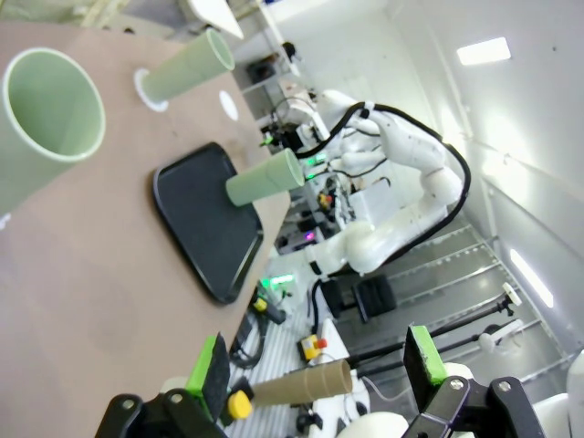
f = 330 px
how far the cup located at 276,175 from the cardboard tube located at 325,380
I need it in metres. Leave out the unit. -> 0.481
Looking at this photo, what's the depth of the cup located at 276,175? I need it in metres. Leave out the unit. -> 0.687
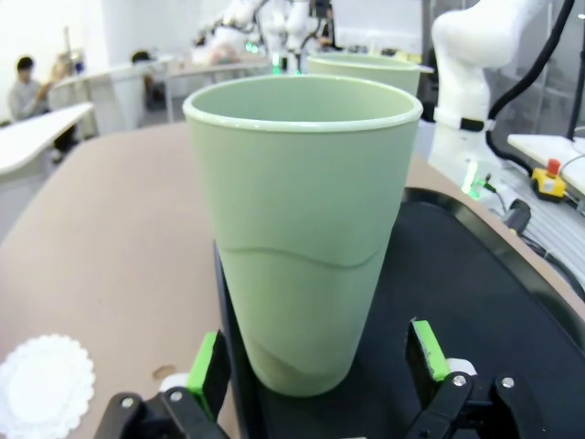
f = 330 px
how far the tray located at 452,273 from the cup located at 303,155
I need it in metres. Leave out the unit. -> 0.229
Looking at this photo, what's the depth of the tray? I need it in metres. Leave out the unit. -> 0.260
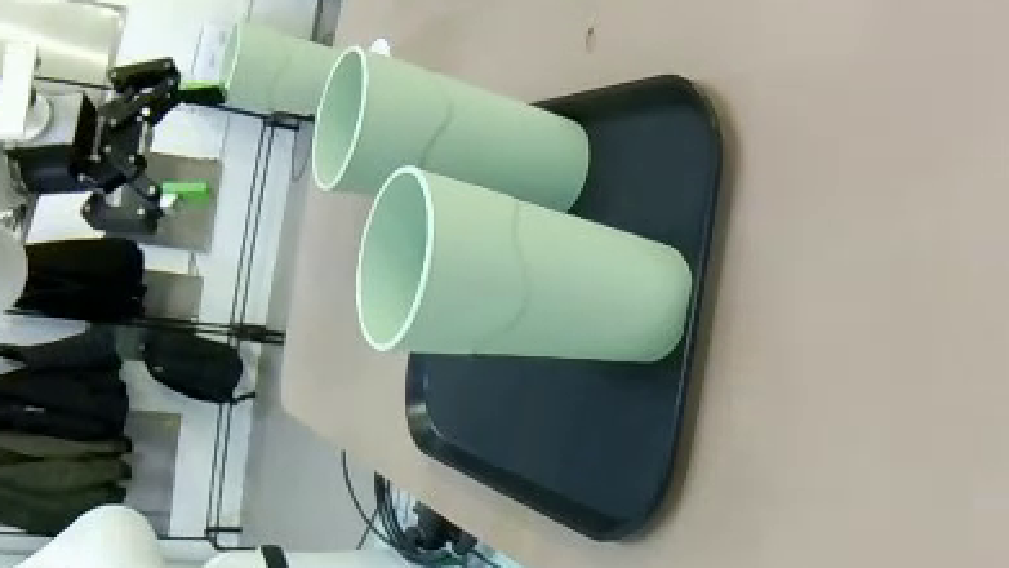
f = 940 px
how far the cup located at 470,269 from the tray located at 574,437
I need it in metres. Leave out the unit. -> 0.189
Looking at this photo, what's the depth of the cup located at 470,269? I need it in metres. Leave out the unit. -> 0.405
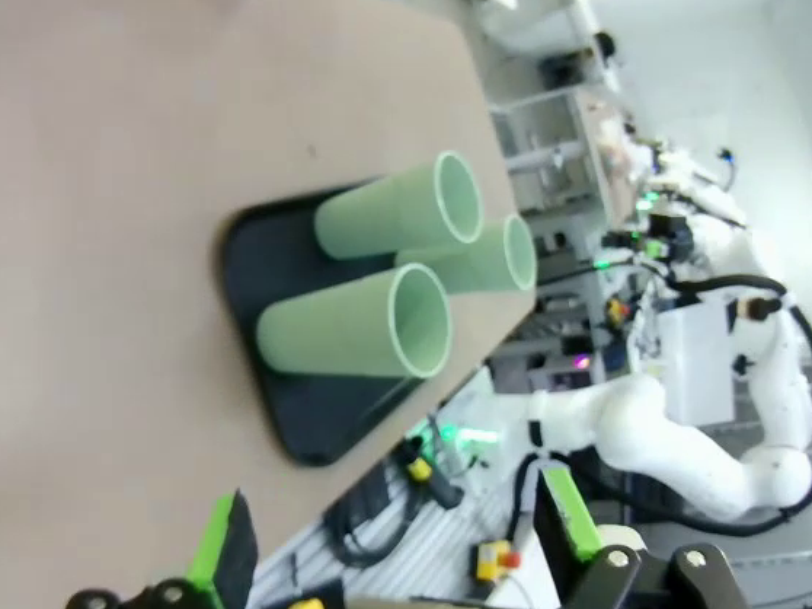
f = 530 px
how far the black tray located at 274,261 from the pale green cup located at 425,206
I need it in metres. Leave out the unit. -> 0.154
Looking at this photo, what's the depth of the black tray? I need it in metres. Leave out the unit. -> 0.507
